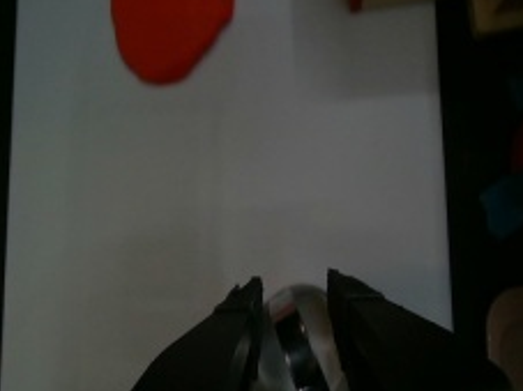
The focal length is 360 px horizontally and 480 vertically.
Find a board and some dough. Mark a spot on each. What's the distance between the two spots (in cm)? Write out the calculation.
Board: at (120, 256), depth ≈ 22.6 cm
Dough: at (173, 12), depth ≈ 23.0 cm
Difference in the image plane ≈ 12.2 cm
Depth difference = 23.0 - 22.6 = 0.4 cm
Straight-line distance = sqrt(difference in the image plane^2 + depth difference^2) = sqrt(12.2^2 + 0.4^2) = 12.2 cm
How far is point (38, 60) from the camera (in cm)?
23.7
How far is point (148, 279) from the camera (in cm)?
22.4
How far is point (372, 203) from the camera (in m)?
0.224
